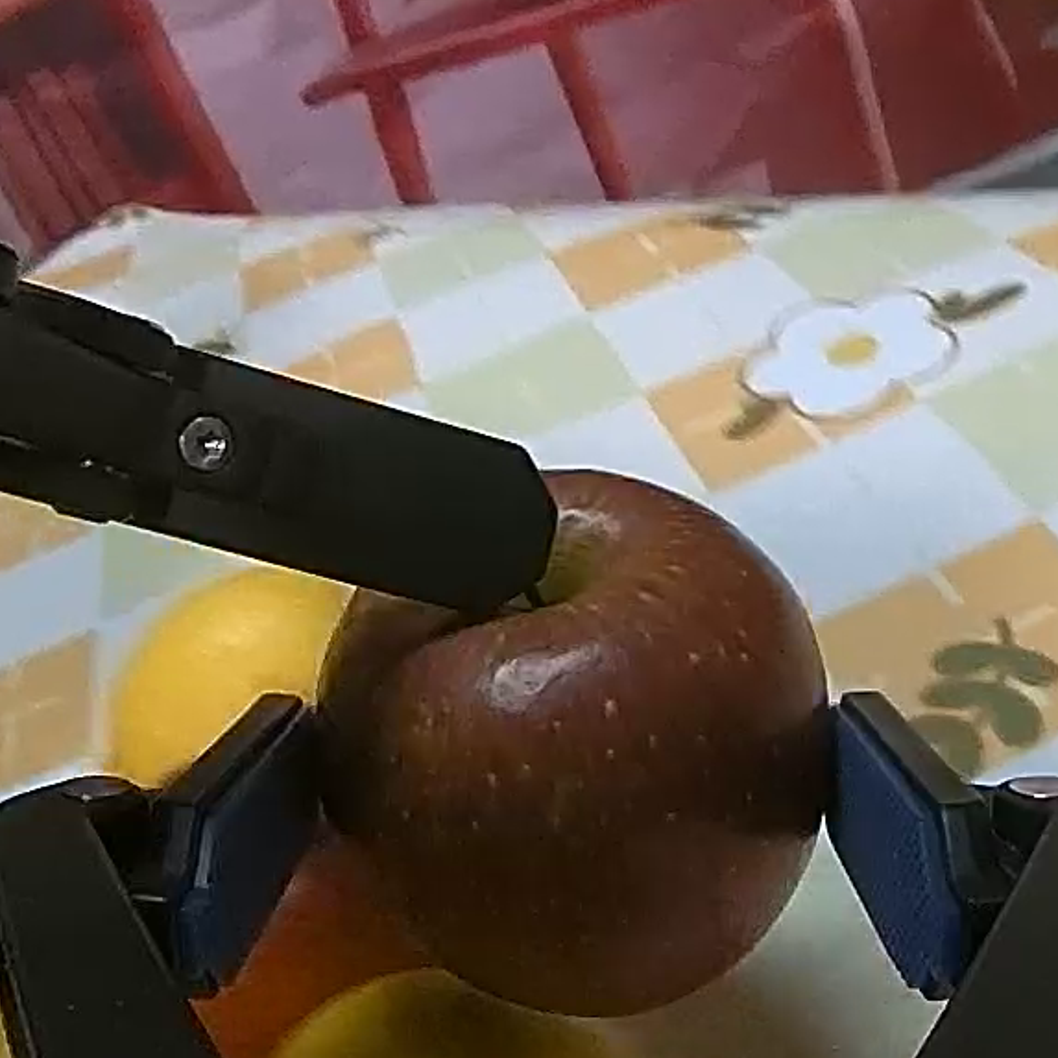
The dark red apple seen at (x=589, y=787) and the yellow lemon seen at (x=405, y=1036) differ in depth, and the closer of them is the dark red apple.
